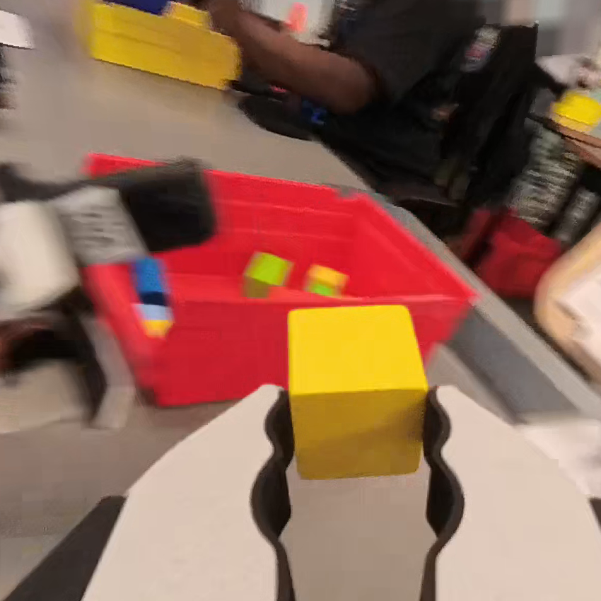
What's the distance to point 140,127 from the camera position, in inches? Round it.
around 41 in
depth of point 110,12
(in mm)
around 1268 mm
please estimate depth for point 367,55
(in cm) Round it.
around 126 cm
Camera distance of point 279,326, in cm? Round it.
around 43 cm
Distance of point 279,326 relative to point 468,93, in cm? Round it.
around 133 cm
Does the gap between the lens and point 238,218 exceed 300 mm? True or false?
true
